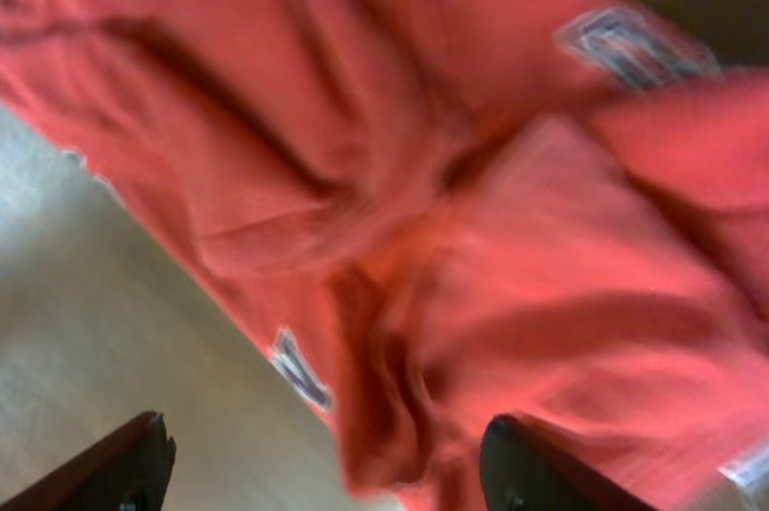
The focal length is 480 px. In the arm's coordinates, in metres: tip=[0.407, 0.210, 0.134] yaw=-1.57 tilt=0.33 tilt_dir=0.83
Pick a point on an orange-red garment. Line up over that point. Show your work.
Orange-red garment: pixel (508, 232)
Going straight down, the gripper lands at: (394, 288)
Error right in the image ≈ 0.044 m
Error up in the image ≈ 0.028 m
Image right, in the arm's axes = (cos(yaw), sin(yaw)) = (cos(-1.57), sin(-1.57)) = (0.001, -1.000)
Image up, in the arm's axes = (-sin(yaw), cos(yaw)) = (1.000, 0.001)
Move = error right · image right + error up · image up = 0.044 · (0.001, -1.000) + 0.028 · (1.000, 0.001) = (0.028, -0.044) m
New position = tip + move = (0.407, 0.210) + (0.028, -0.044) = (0.435, 0.166) m
Length of the move = √(0.028² + (-0.044)²) = 0.052 m
Lined up before the move (within 0.02 m)? 0.052 ≥ 0.02, so no
